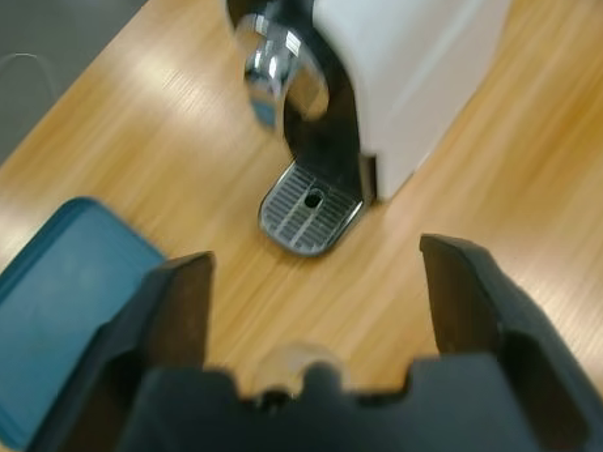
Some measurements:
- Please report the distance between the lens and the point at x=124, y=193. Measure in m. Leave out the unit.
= 0.449
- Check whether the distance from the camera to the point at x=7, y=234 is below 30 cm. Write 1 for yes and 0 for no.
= 0
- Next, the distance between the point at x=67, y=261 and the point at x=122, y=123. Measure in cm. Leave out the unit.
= 17.3
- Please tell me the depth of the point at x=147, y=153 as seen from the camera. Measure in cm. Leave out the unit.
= 46.3
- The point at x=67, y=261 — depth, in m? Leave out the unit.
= 0.429
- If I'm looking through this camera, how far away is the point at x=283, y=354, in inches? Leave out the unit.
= 13.6
